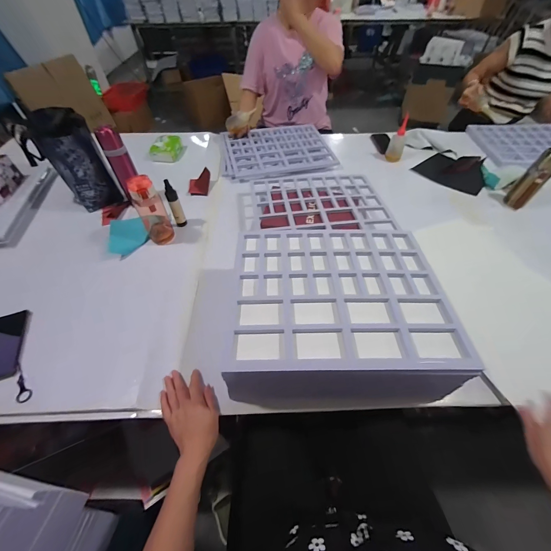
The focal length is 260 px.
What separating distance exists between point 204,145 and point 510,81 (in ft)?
5.439

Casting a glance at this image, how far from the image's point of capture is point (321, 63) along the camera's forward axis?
1.174 meters

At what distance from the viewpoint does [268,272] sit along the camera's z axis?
555 mm

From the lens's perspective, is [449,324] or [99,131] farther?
[99,131]

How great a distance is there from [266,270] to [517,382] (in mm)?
867

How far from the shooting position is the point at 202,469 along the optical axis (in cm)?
42.4

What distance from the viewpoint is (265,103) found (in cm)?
138.4

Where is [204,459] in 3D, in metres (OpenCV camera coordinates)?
(-0.119, 0.309, 0.434)

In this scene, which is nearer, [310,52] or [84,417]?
[84,417]

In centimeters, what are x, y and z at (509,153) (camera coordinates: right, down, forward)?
(107.4, -55.9, 118.3)

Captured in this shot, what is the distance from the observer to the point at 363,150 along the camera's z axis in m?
1.295

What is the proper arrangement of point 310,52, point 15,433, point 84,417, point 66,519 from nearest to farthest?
point 66,519 < point 84,417 < point 15,433 < point 310,52

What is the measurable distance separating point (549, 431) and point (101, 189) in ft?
4.194

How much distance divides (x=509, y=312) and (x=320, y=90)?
127.0 centimetres

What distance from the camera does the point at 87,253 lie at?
1.158 meters

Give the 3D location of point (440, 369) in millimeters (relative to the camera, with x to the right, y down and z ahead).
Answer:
(276, 156, 431)

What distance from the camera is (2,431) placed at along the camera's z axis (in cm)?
92.6

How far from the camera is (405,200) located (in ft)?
3.892

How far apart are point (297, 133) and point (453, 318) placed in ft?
3.674

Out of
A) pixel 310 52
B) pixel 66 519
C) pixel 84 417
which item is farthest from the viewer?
pixel 310 52

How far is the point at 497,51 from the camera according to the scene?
133.5 cm

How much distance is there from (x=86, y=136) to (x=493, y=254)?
1.351 meters

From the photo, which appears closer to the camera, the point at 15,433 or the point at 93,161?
the point at 93,161
